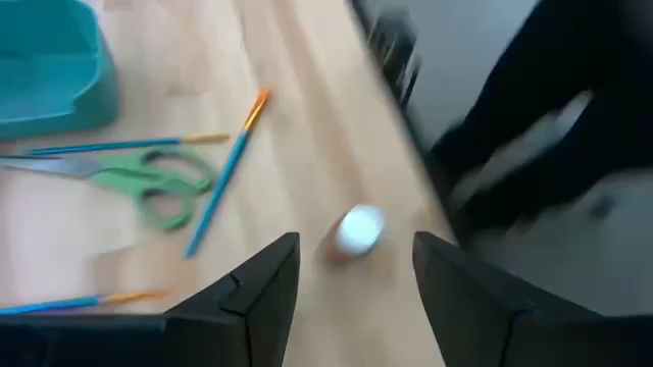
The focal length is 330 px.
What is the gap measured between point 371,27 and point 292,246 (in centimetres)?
34.5

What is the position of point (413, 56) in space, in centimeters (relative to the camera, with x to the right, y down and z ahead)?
(9.0, -14.0, 35.3)

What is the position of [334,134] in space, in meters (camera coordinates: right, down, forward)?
(0.005, -0.055, 0.348)

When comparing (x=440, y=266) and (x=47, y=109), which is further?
(x=47, y=109)

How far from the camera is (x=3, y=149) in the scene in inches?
11.37

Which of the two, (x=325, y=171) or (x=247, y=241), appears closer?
(x=247, y=241)

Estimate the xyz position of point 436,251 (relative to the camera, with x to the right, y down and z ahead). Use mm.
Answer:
(29, 17, 89)

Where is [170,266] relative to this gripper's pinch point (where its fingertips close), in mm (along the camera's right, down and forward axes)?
(-145, 49, 171)

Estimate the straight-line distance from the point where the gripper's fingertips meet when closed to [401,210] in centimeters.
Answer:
23.0

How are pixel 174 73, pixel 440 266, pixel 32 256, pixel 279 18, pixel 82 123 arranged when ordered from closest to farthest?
pixel 440 266, pixel 32 256, pixel 82 123, pixel 174 73, pixel 279 18

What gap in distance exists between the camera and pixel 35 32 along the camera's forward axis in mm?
295

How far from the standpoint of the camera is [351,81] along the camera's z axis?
0.374 m

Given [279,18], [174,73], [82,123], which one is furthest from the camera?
[279,18]

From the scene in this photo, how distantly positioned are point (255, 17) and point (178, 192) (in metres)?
0.225

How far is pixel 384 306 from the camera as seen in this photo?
29.8cm

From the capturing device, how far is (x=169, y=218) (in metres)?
0.292

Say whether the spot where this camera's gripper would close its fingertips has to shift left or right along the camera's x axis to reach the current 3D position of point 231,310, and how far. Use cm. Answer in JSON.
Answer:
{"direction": "left", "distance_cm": 2.8}

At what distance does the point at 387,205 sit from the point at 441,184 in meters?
0.066

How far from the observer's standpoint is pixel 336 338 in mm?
283

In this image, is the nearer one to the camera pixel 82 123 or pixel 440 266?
pixel 440 266

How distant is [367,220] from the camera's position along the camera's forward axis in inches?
8.53

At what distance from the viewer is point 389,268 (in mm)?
310

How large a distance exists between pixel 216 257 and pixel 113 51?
0.244 metres

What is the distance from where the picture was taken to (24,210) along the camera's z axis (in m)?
0.276

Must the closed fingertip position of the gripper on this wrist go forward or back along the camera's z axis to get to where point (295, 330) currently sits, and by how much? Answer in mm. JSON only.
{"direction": "forward", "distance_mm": 170}

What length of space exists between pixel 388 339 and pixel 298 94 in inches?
10.19

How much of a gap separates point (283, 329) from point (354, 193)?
25.2cm
